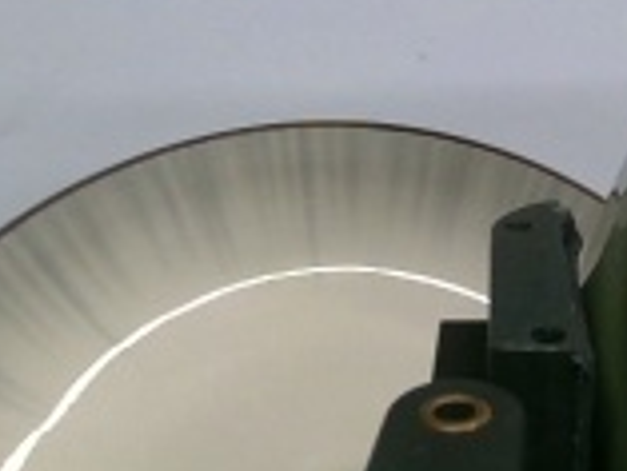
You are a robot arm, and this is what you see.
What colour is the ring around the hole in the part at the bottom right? Brass or gold.
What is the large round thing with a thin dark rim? It looks like a plate or shallow dish.
Give the depth of the white plate located at [161, 389] relative to the camera. It's roughly 0.194 metres from the lens.
What's the distance from my viewpoint to the spot at [157, 105]? It's about 0.245 metres away.
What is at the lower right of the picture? It is a dark mechanical part with holes, probably part of the gripper.
